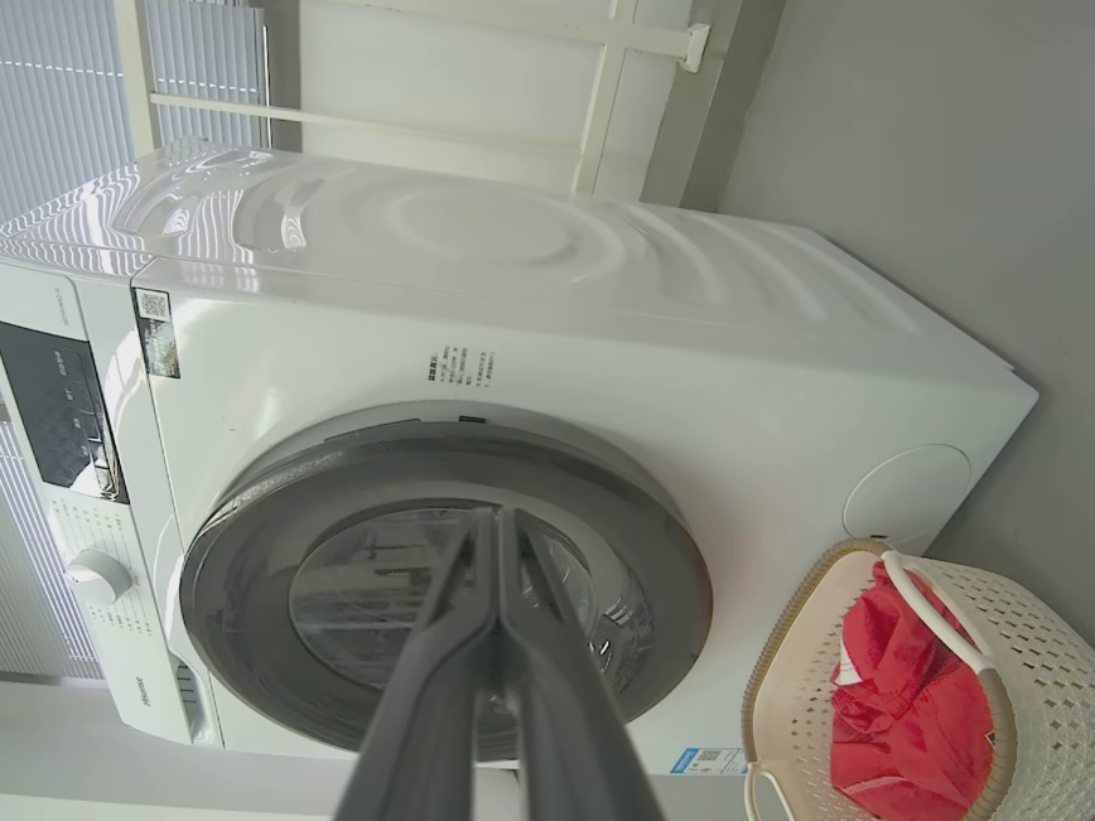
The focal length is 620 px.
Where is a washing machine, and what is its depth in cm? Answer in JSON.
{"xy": [334, 353], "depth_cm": 45.1}
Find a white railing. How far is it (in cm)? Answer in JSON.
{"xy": [614, 32], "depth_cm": 111.4}
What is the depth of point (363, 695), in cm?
67.5
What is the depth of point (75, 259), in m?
0.440
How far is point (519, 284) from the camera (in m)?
0.506
